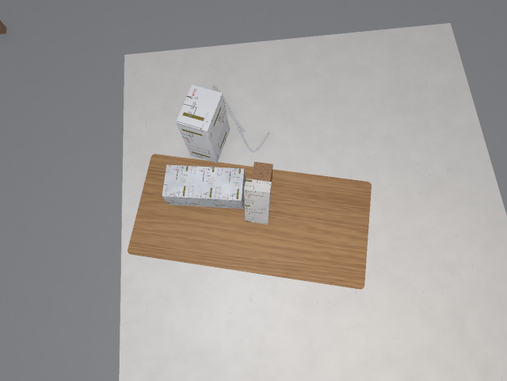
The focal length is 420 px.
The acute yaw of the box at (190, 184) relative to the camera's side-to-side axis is 4 degrees.
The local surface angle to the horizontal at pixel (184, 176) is 0 degrees.
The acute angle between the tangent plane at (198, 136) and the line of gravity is 0 degrees.
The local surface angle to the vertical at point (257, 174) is 90 degrees.
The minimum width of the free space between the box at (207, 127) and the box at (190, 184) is 1.8 inches.
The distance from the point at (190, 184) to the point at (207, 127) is 7.0 inches.
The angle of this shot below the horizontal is 71 degrees.
